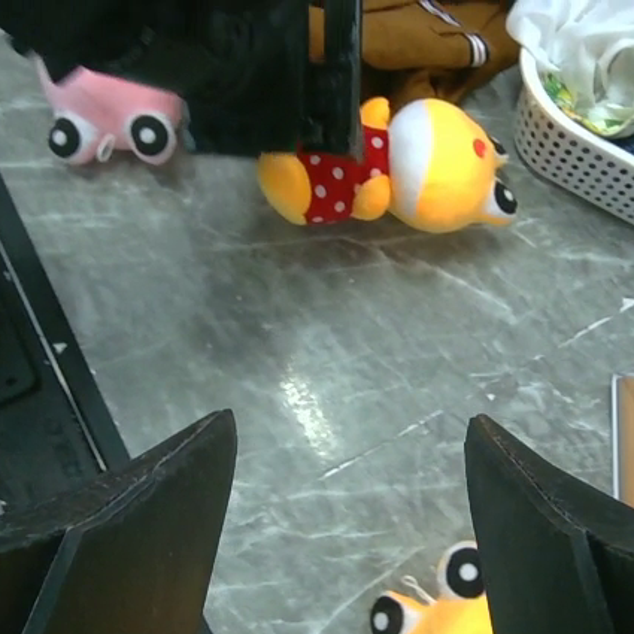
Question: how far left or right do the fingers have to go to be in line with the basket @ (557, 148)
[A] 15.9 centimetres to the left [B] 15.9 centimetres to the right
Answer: [B]

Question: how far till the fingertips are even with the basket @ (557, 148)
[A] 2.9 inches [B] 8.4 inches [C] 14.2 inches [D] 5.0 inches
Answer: [C]

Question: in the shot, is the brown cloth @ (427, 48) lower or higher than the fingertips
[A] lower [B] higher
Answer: [B]

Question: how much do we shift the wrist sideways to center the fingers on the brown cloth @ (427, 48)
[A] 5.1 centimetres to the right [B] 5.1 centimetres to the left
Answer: [A]

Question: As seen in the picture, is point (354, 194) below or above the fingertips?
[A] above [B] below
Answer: [A]

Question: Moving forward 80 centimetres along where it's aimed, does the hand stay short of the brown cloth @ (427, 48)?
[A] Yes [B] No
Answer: [B]

